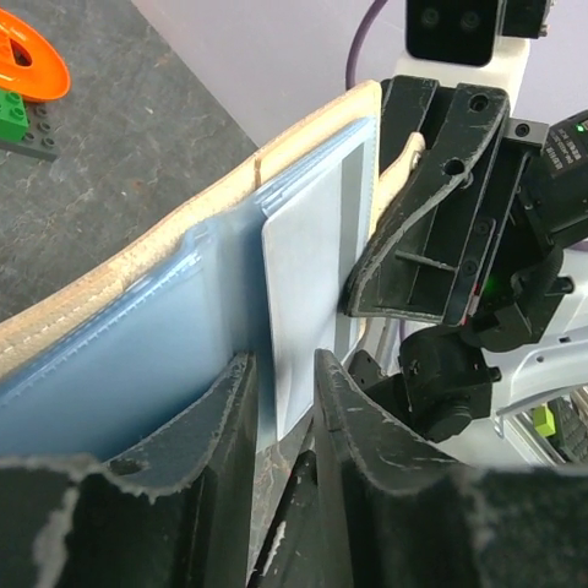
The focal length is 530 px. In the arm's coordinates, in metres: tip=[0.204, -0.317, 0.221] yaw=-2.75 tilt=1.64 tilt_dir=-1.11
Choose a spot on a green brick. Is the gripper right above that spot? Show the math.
Green brick: pixel (3, 123)
Spot straight below the gripper: (284, 361)
Error right in the image ~ -0.111 m
Error up in the image ~ 0.257 m
Image right, in the arm's axes = (cos(yaw), sin(yaw)) = (cos(-2.75), sin(-2.75)) = (-0.924, -0.382)
Image up, in the arm's axes = (-sin(yaw), cos(yaw)) = (0.382, -0.924)
Move = error right * image right + error up * image up = -0.111 * (-0.924, -0.382) + 0.257 * (0.382, -0.924) = (0.201, -0.195) m
Target = tip + move = (0.204, -0.317) + (0.201, -0.195) = (0.405, -0.512) m
Length of the move = sqrt(0.201**2 + (-0.195)**2) = 0.280 m
Lined up (within 0.02 m)? 0.280 >= 0.02, so no
